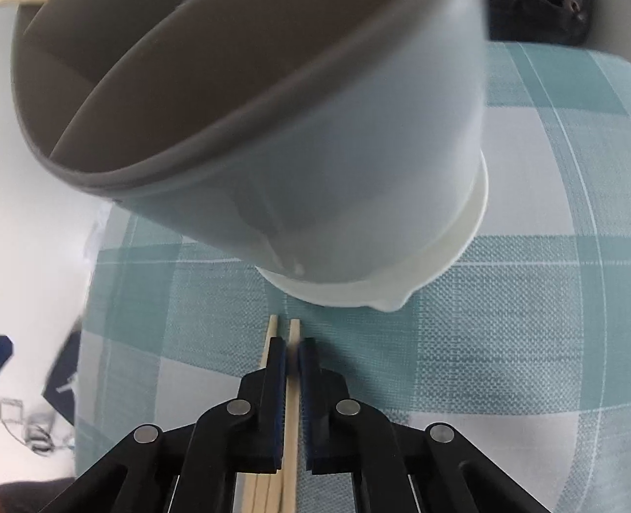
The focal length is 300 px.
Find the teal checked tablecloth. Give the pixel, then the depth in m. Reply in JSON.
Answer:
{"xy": [531, 345], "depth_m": 0.090}

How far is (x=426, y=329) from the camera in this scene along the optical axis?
108 mm

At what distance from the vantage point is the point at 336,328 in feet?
0.399

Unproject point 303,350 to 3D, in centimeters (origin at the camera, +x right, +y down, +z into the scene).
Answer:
(-0.4, 3.5, 10.9)

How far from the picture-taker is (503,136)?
119 mm

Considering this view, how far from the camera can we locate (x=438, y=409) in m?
0.096

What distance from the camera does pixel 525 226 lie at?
0.341 ft

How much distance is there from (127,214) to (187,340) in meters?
0.132

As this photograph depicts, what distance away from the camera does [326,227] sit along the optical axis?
0.058m

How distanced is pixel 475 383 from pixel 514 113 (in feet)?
0.430

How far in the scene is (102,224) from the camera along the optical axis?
28.00 inches

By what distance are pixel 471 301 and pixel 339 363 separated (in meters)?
0.058

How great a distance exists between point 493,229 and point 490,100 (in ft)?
0.253

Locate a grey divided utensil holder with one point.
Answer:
(335,124)

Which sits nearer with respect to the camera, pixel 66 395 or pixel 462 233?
pixel 462 233

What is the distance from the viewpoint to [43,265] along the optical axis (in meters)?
0.640

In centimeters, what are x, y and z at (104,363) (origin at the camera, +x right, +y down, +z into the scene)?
(-15.3, 7.8, 17.1)

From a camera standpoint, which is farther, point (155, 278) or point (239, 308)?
point (155, 278)
